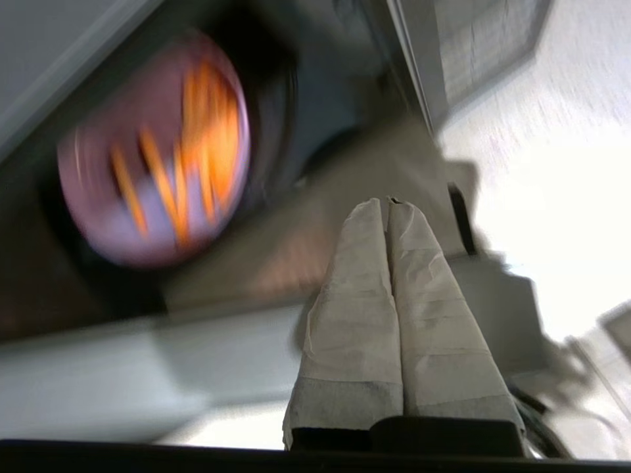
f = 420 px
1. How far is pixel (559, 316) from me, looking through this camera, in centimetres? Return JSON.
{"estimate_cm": 35.4}
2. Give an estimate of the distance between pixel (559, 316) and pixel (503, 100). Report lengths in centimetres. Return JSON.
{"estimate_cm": 19.8}
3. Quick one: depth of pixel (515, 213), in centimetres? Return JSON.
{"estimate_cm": 36.6}
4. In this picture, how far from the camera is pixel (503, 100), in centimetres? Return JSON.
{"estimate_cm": 37.1}
